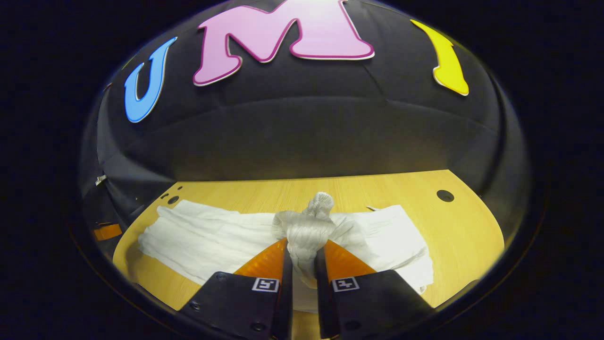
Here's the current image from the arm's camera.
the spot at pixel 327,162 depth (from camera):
38.3 centimeters
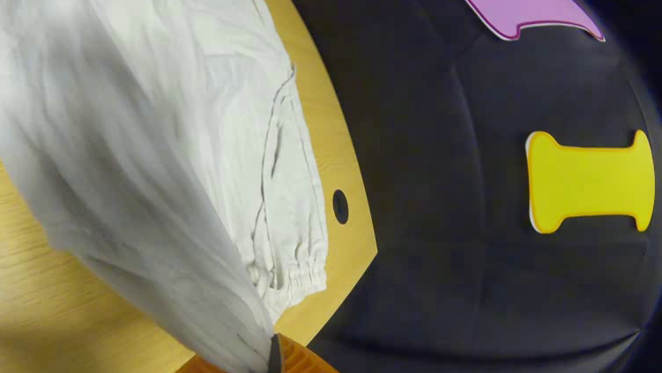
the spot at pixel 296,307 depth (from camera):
28.2 centimeters
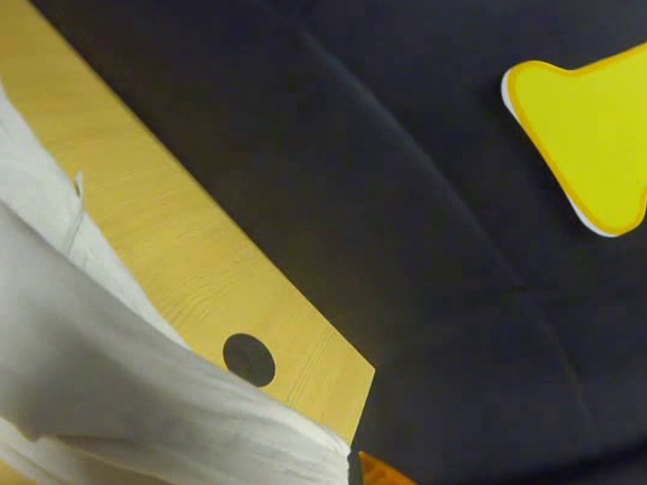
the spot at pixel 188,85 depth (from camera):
34.8 centimeters
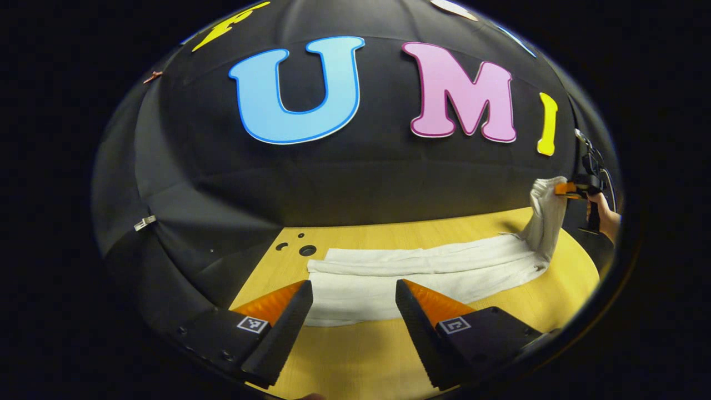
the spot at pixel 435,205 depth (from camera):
49.1 centimeters
